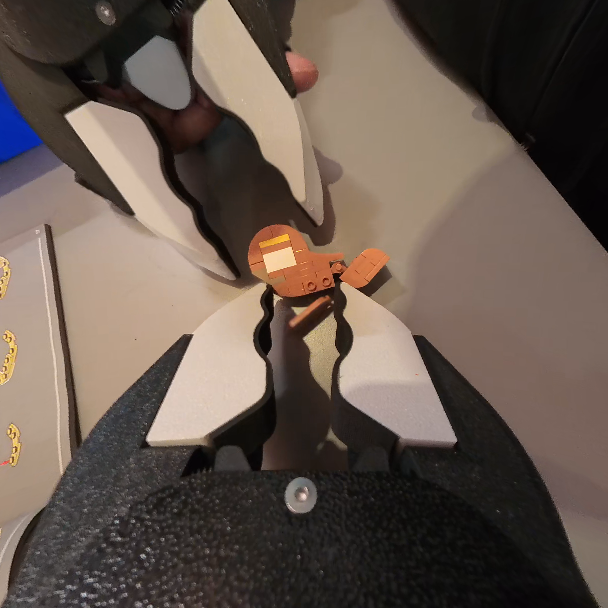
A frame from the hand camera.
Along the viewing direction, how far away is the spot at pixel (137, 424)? 6.4 cm
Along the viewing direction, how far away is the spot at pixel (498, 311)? 14.2 cm
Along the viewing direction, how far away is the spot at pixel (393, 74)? 19.0 cm
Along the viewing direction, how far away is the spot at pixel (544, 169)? 15.9 cm
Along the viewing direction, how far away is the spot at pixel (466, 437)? 6.2 cm
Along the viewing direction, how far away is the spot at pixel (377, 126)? 18.1 cm
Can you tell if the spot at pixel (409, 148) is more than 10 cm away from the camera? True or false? true
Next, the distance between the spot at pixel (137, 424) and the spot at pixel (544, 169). 22.8 cm
